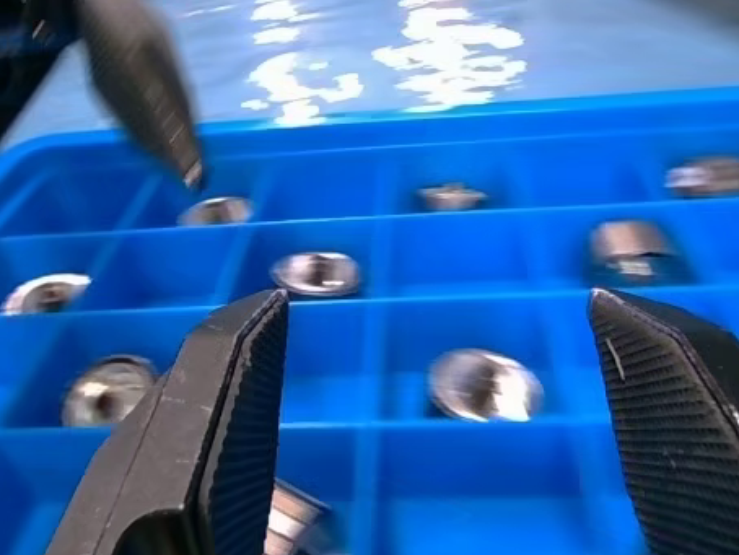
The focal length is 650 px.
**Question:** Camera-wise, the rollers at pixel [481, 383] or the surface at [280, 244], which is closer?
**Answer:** the rollers at pixel [481, 383]

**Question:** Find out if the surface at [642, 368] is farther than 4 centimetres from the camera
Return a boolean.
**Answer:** true

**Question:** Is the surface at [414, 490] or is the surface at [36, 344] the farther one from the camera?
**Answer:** the surface at [36, 344]

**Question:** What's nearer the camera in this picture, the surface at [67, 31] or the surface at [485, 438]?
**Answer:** the surface at [67, 31]

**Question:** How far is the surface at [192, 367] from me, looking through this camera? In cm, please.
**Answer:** approximately 7.5 centimetres

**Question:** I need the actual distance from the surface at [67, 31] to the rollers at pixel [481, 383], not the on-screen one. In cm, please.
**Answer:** approximately 14.0 centimetres

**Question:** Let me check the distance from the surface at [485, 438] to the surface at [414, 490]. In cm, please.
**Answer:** approximately 2.4 centimetres

